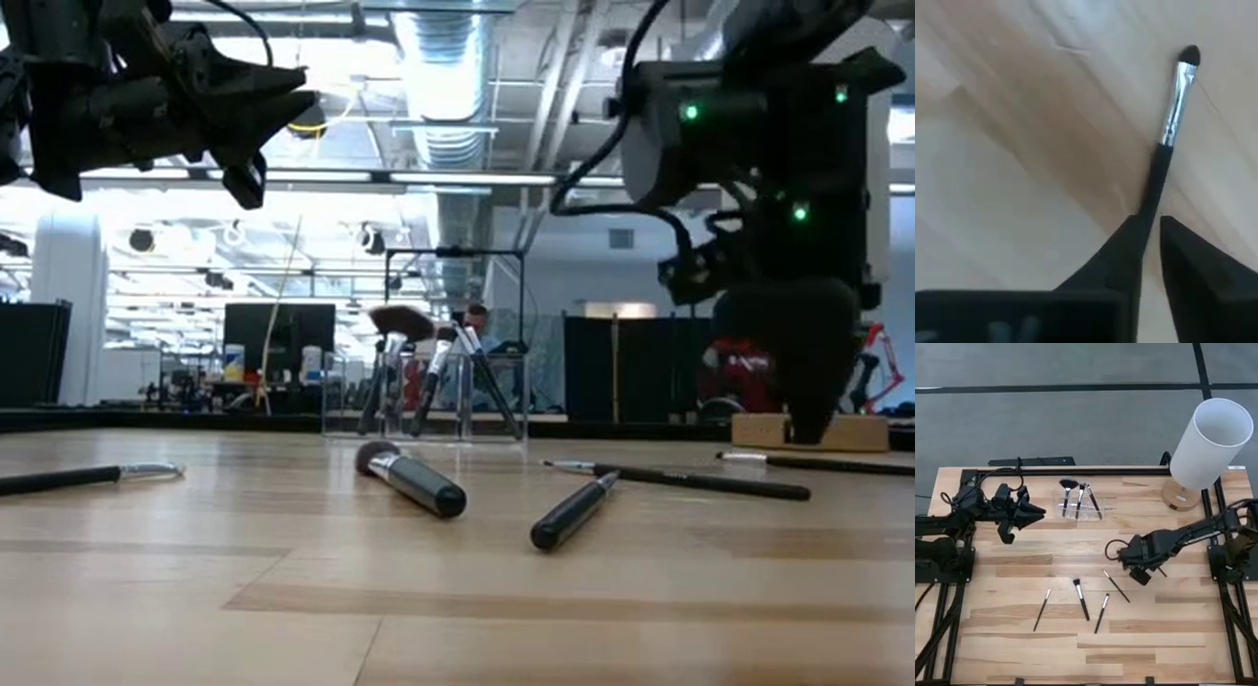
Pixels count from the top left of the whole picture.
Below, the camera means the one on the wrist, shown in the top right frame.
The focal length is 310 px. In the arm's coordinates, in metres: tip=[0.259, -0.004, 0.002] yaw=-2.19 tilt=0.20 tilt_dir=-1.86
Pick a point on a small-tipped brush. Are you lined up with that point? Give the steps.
Small-tipped brush: at (1172, 113)
Where the gripper would land: (1138, 208)
Error right in the picture ≈ 0.013 m
Error up in the picture ≈ 0.037 m
Picture right, in the arm's axes = (cos(yaw), sin(yaw)) = (cos(-2.19), sin(-2.19)) = (-0.580, -0.814)
Picture up, in the arm's axes = (-sin(yaw), cos(yaw)) = (0.814, -0.580)
Move = error right * picture right + error up * picture up = 0.013 * (-0.580, -0.814) + 0.037 * (0.814, -0.580) = (0.023, -0.032) m
Goal = tip + move = (0.259, -0.004) + (0.023, -0.032) = (0.282, -0.036) m
Length of the move = sqrt(0.023^2 + (-0.032)^2) = 0.039 m
Lined up (within 0.02 m)? 0.039 >= 0.02, so no
